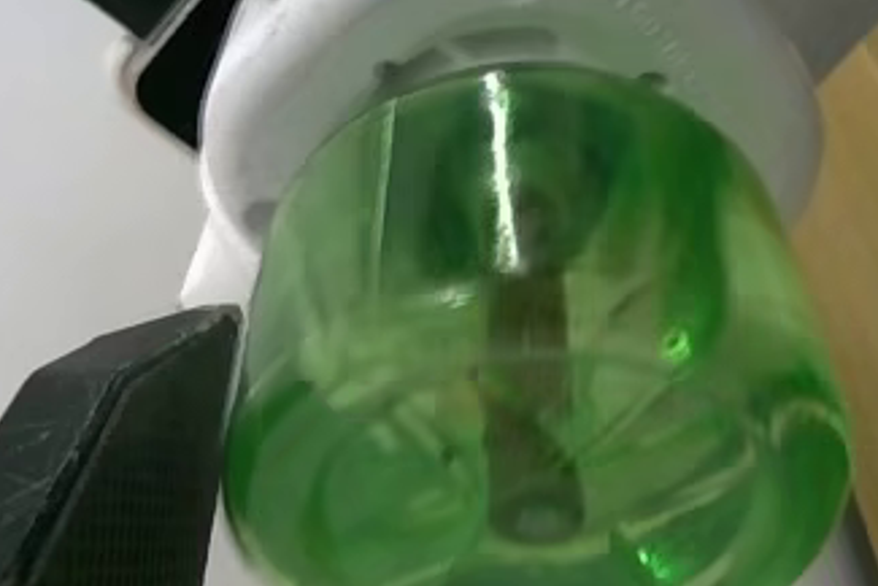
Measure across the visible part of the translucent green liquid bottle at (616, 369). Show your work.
Real size ≈ 4.7 cm
Edges: (247, 369), (828, 369)
Size in the image = 828 − 247 = 581 px
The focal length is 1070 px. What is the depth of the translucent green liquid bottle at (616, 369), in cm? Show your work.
Depth = focal length × real size ÷ size in the image = 1070 × 4.7 ÷ 581 = 8.7 cm
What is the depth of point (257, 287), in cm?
9.7
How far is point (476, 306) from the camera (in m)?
0.080
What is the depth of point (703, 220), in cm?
8.8
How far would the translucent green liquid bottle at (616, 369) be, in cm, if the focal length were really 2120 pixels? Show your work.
Depth = focal length × real size ÷ size in the image = 2120 × 4.7 ÷ 581 = 17.1 cm
